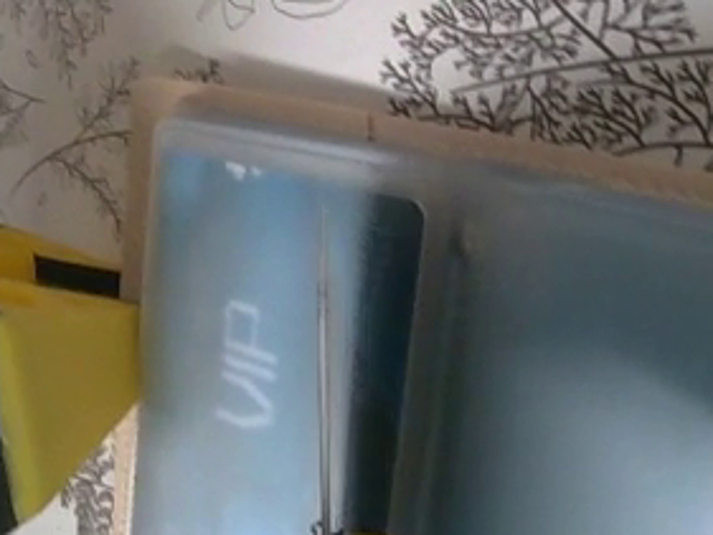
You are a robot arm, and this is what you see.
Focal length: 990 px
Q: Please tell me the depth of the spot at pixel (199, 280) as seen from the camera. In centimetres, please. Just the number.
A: 16.6
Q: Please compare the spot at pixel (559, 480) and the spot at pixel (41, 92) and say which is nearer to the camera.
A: spot at pixel (559, 480)
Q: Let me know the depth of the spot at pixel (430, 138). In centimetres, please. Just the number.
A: 14.5
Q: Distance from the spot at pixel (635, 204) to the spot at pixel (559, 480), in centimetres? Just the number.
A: 3.5
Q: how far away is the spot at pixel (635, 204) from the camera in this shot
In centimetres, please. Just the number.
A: 11.8
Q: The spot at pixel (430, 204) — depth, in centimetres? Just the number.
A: 13.8
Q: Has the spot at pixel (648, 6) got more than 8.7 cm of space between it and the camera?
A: Yes.
